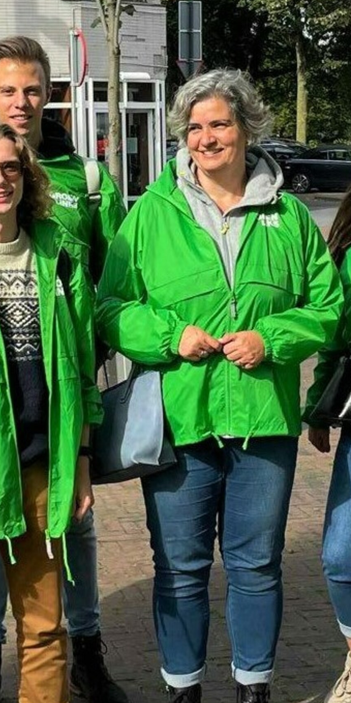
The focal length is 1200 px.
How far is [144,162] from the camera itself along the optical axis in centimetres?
2502

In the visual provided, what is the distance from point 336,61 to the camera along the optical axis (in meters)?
43.3

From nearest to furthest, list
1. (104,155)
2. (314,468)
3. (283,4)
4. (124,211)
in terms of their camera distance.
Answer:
(124,211) → (314,468) → (104,155) → (283,4)

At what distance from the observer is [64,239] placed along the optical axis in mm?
3487

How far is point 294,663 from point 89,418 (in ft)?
5.18

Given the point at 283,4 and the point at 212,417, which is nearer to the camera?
the point at 212,417

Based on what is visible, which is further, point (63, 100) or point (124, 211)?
point (63, 100)

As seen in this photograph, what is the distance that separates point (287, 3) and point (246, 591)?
32.3m

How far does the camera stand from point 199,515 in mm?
3605

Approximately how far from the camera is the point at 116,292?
143 inches

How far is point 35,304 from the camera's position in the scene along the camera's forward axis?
3288 mm

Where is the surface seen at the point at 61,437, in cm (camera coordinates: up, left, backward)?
(-23, 31, -329)

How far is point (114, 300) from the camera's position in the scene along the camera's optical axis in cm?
362

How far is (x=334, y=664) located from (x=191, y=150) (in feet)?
6.71

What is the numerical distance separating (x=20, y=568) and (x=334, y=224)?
5.06 ft

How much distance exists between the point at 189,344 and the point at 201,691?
4.31 ft

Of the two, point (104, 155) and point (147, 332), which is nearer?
point (147, 332)

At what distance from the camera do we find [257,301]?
352 centimetres

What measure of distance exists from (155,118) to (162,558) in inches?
870

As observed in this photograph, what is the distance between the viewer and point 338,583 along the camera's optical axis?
12.8 ft

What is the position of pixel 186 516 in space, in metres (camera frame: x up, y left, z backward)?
(-0.49, -0.03, -3.59)

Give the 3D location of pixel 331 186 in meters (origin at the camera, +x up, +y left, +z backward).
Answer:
(4.92, -4.65, -35.77)

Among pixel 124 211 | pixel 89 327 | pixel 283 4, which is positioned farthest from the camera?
pixel 283 4
